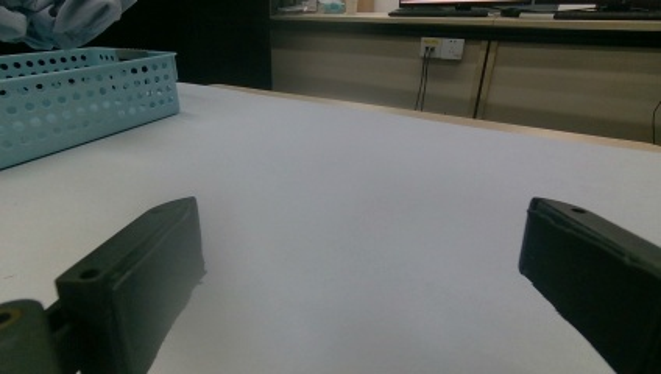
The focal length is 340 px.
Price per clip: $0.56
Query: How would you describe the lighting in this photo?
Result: Rather dim indoor lighting
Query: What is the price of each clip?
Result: Each clip costs $0.56.
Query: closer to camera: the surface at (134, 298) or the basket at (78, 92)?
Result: surface at (134, 298)
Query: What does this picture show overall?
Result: Two dark gripper jaws reach over a mostly bare white tabletop, with a perforated blue basket at the left and a desk area in the background.
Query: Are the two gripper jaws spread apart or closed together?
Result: Spread apart
